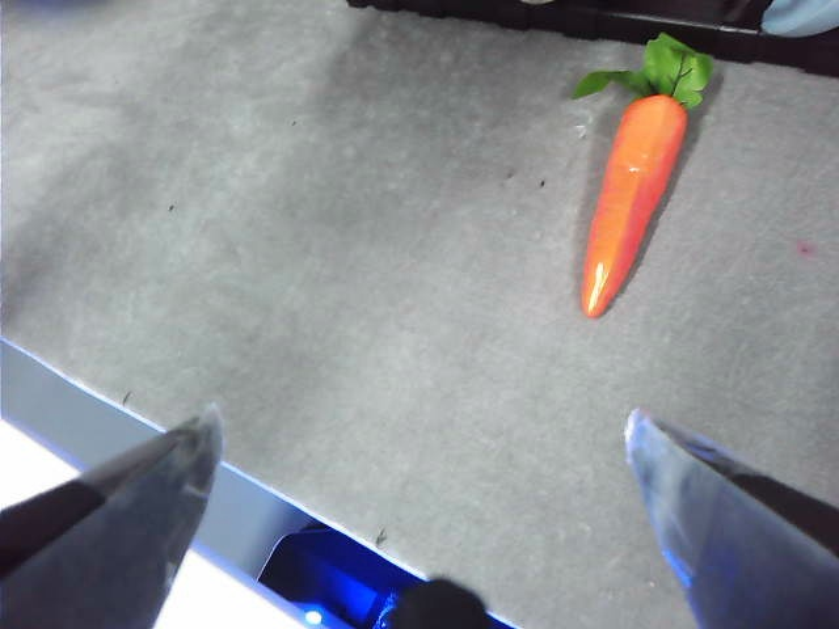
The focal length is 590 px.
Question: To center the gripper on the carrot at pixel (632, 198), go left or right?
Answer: My answer: right.

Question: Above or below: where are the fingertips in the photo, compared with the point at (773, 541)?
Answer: In the photo, the fingertips are above the point at (773, 541).

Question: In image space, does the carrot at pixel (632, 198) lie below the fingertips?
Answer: No.

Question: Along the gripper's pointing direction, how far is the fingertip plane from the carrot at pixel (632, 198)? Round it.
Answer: The carrot at pixel (632, 198): 23 cm.

